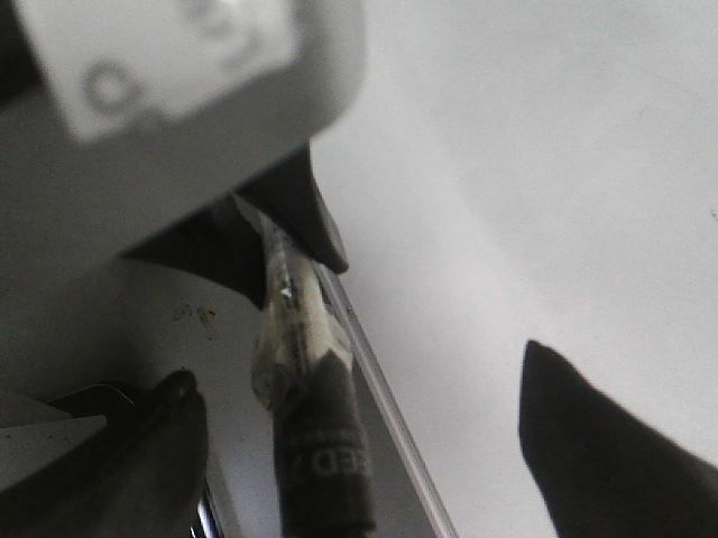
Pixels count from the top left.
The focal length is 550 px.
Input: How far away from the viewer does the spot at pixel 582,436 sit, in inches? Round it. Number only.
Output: 4
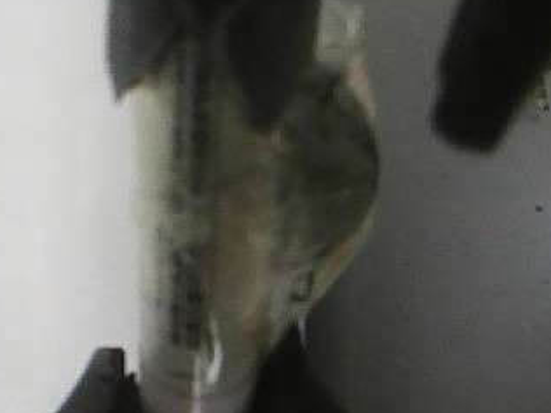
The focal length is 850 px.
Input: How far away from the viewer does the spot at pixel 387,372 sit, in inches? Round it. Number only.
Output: 40
